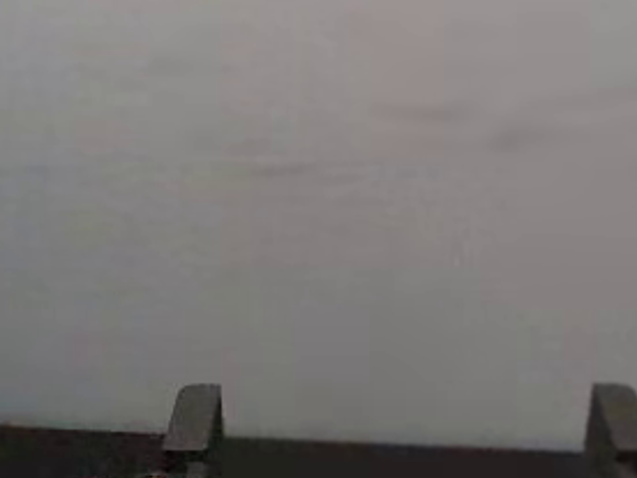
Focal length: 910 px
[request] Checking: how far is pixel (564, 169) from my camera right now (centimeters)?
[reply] 38.8 centimeters
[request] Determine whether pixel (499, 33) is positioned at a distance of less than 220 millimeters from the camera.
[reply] no
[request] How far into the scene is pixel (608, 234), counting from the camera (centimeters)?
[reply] 39.6 centimeters
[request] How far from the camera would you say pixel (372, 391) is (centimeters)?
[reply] 48.8 centimeters
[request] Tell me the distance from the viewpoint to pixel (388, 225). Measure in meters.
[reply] 0.433 meters
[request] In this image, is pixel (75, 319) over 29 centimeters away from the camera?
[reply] yes
